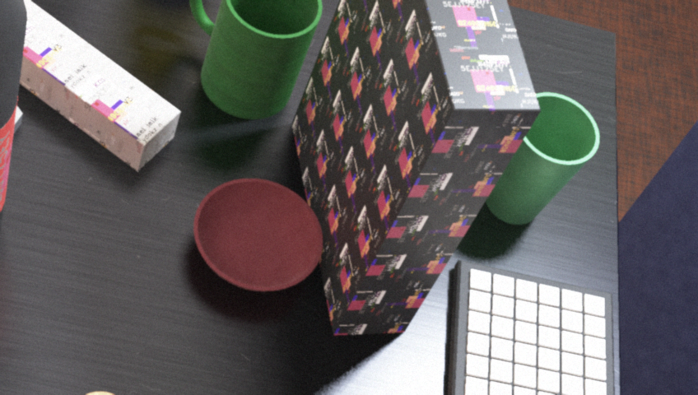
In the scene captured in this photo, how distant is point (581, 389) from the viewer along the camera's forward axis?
1.097m

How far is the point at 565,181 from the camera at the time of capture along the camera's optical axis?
1.135 m

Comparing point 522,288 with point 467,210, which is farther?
point 522,288

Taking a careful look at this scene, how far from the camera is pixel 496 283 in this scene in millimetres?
1131

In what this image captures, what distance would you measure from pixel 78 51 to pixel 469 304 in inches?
14.19

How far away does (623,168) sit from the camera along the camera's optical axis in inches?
99.34

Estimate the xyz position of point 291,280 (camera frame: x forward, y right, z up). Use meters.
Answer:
(1.081, -0.043, -0.062)

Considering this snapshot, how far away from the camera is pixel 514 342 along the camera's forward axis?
1.109 meters

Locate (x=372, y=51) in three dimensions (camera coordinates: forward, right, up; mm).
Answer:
(995, 16, 100)

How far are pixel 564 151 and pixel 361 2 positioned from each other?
0.803 feet

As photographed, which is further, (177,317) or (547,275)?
(547,275)

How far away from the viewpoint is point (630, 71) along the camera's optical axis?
265.8cm

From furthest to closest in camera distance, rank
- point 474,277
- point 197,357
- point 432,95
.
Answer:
point 474,277
point 197,357
point 432,95

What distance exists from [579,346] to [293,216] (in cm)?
24.2

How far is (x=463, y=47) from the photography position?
88.7cm

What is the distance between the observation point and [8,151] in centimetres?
96.6

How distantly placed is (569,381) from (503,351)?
0.055 metres
